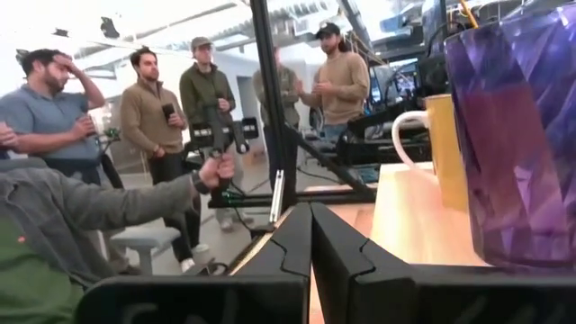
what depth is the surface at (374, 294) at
Estimated at 5.1 cm.
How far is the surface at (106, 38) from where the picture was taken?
About 405.4 cm from the camera.
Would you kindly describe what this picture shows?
Several men stand around in a bright workspace while a seated person's arm reaches out to hold a dark device, with cups on a table at the right and black gripper jaws in the foreground.
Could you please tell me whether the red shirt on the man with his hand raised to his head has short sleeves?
His shirt is blue, not red, and it has short sleeves.
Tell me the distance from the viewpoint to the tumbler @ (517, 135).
Close to 17.0 cm.
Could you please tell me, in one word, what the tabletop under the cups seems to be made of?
Wood
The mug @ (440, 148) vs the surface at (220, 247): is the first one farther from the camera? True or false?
False.
